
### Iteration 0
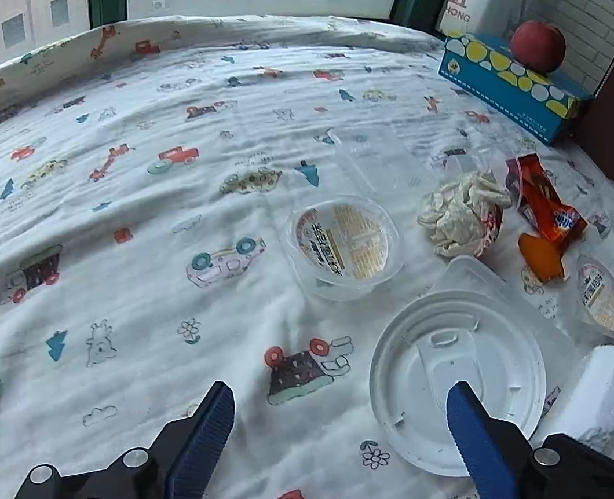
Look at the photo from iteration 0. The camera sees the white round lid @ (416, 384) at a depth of 175 mm.

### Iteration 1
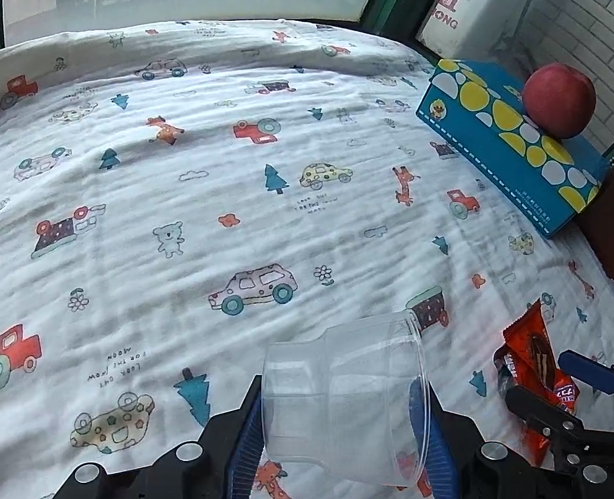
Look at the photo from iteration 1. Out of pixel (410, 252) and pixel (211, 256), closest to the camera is pixel (211, 256).
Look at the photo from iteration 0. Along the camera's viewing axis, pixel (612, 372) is 118 mm out.
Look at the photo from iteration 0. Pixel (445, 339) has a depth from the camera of 192 mm.
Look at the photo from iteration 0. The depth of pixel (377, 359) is 177 mm.
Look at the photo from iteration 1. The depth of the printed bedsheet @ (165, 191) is 240 mm.
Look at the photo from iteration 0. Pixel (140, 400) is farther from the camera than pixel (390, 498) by 21 mm.
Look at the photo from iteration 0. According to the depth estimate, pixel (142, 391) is 160 mm from the camera.
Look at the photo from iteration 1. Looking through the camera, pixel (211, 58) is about 359 mm away.
